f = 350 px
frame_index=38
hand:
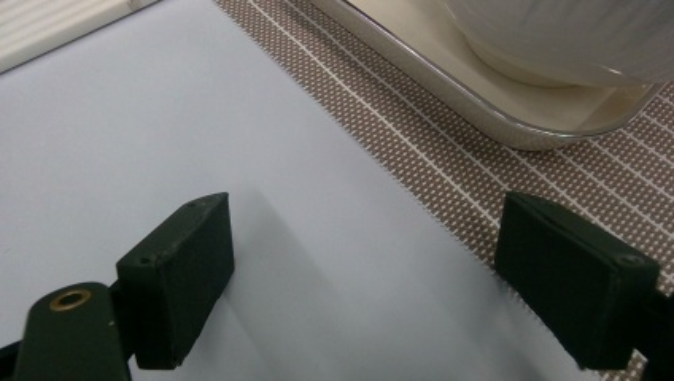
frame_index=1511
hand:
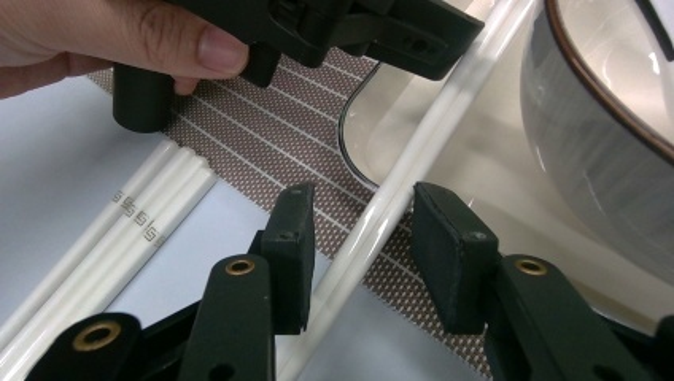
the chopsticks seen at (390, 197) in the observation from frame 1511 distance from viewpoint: 9.0 centimeters
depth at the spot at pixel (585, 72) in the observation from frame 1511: 6.2 centimeters
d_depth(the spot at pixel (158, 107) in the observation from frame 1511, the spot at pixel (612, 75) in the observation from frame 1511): 4.4 centimeters
